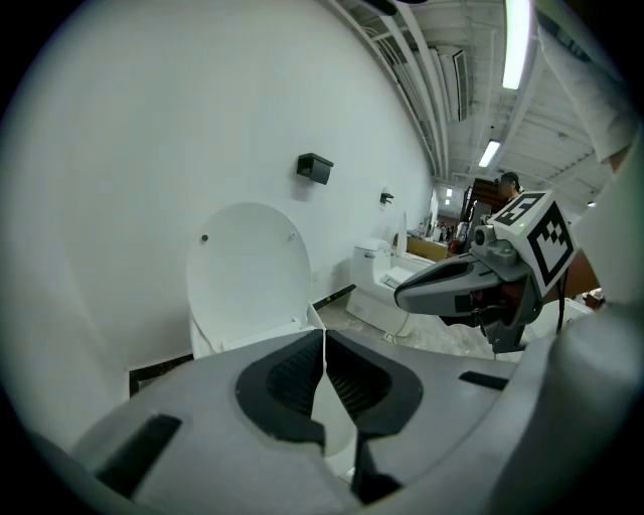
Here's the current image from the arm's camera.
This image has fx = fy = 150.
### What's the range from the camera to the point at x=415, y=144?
The depth is 204.9 cm.

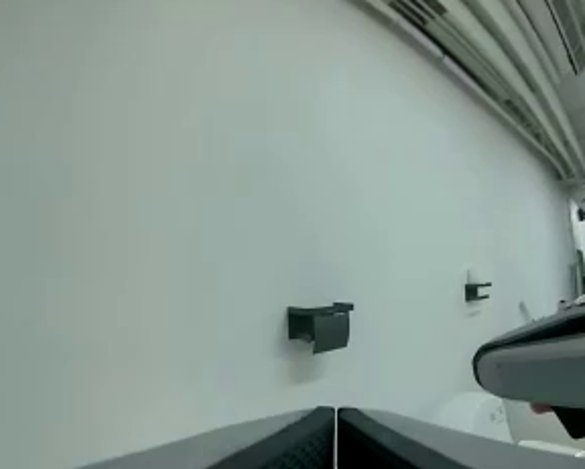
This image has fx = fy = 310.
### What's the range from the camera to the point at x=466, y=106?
The depth is 191.3 cm.

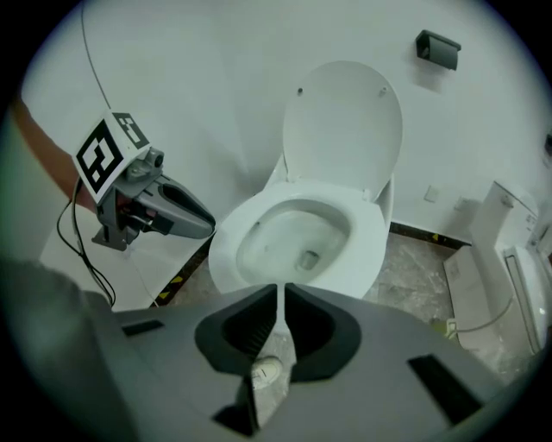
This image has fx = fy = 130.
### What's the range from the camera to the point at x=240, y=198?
The depth is 101.5 cm.

